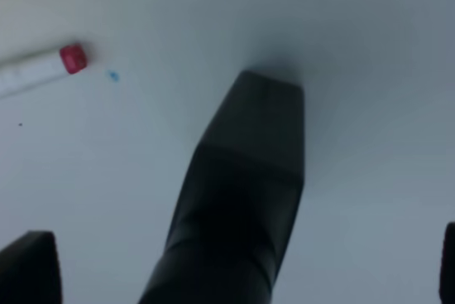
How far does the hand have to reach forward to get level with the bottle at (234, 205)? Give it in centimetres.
2.0 cm or so.
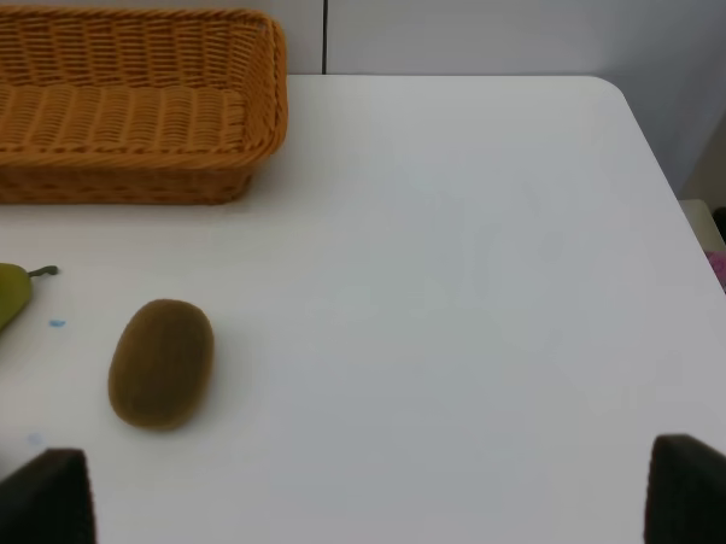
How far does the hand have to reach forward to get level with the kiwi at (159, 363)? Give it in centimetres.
26.9 cm or so.
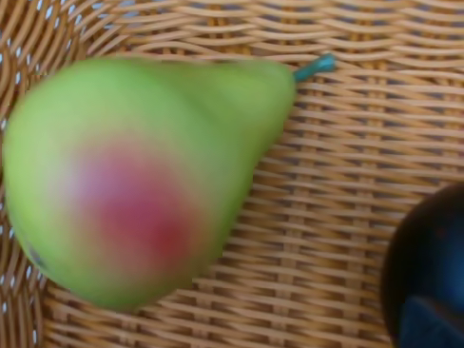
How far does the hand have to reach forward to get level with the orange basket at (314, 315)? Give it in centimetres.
6.5 cm or so.
